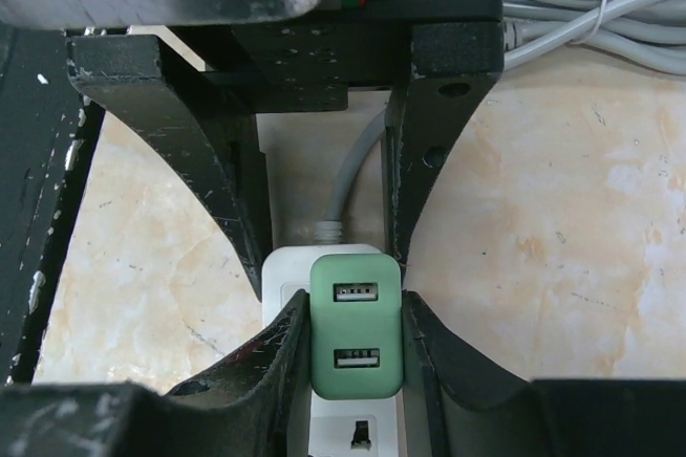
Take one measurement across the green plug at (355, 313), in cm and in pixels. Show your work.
Real size: about 3.9 cm
Endpoints: (354, 253), (358, 398)
Size in pixels = sqrt((358 - 354)^2 + (398 - 253)^2) = 145 px
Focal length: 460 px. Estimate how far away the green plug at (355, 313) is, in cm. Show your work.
Distance = focal length * real size / size in pixels = 460 * 3.9 / 145 = 12.4 cm
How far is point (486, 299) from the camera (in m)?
0.206
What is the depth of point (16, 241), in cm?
20.3
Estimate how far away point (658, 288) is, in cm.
20.8
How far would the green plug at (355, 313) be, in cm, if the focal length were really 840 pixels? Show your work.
Distance = focal length * real size / size in pixels = 840 * 3.9 / 145 = 22.6 cm
